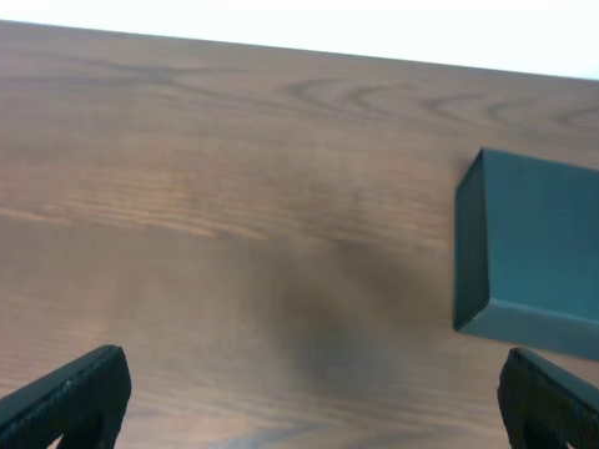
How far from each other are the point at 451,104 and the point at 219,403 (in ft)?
1.645

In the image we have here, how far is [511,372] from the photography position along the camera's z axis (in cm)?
8.9

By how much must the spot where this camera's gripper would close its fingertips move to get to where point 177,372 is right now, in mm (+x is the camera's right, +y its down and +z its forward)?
(-113, 101, 276)

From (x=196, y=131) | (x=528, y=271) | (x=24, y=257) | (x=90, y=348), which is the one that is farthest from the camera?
(x=196, y=131)

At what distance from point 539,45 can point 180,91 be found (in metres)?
0.553

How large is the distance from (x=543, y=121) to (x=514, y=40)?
0.142 m

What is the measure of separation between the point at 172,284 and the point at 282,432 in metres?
0.178

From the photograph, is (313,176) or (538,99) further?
(538,99)

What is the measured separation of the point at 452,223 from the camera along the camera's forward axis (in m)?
0.475

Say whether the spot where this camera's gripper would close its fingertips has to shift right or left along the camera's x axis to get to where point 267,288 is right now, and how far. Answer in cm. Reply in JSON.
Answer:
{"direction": "left", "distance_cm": 3.4}

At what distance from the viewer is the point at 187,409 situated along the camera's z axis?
35.6 centimetres

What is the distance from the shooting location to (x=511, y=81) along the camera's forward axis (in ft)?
2.052

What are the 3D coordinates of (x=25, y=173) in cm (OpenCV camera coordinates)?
(-32.2, -5.9, 48.2)

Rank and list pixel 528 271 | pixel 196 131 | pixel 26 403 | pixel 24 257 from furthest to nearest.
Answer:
pixel 196 131 → pixel 24 257 → pixel 528 271 → pixel 26 403

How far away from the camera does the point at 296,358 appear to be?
1.258ft

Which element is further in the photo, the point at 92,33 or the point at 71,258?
the point at 92,33

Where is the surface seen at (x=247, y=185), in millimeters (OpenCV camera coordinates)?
(-62, -47, 490)

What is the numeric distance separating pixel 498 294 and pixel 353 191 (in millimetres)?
211

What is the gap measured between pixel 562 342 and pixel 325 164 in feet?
1.044

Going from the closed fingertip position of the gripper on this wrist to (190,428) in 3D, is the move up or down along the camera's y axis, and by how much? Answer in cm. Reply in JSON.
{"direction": "down", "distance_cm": 14.1}

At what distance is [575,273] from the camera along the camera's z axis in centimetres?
35.1

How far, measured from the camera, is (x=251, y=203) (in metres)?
0.475

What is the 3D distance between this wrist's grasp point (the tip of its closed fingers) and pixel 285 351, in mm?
304

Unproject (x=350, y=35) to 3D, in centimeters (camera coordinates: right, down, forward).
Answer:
(7.9, -29.6, 63.0)

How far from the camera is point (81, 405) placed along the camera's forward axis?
79 mm

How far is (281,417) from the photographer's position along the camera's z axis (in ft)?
1.167

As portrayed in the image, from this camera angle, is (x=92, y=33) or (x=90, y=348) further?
(x=92, y=33)
